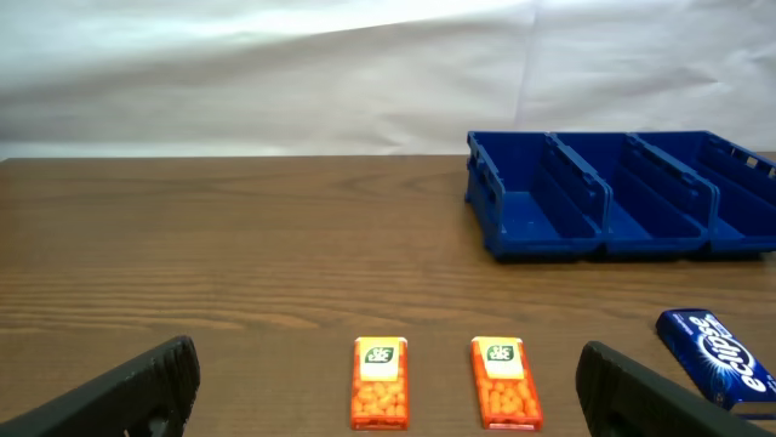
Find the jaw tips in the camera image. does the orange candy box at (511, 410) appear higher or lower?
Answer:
lower
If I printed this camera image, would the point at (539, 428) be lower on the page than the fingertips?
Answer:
yes
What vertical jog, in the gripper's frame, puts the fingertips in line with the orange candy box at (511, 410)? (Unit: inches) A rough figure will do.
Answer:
down by 6
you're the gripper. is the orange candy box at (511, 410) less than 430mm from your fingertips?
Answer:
yes
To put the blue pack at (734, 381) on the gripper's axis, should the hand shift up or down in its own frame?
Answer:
down
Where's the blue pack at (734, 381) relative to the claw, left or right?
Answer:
right
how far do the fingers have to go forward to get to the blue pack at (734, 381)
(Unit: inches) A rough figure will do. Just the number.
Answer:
5
